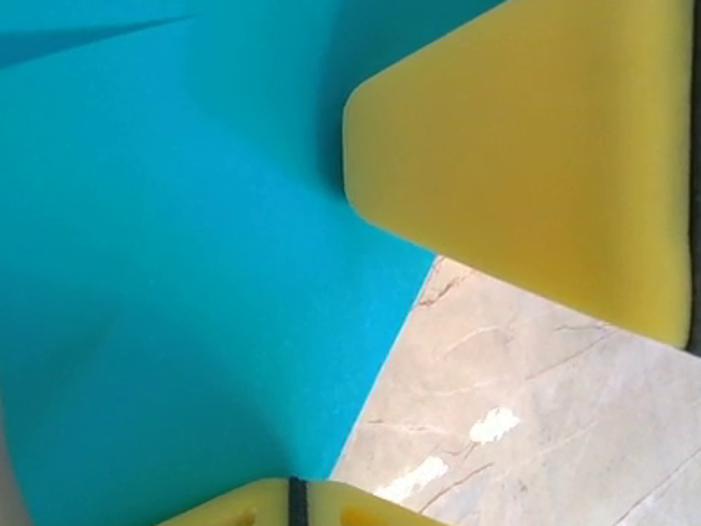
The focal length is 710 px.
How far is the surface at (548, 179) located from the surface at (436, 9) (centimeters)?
roughly 3.9 cm
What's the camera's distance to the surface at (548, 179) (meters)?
roughly 0.064 m
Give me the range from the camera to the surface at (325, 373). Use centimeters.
roughly 9.3 cm
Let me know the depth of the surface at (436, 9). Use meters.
roughly 0.093 m
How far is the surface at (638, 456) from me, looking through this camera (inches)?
roughly 6.3 in
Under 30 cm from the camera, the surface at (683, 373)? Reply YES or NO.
YES
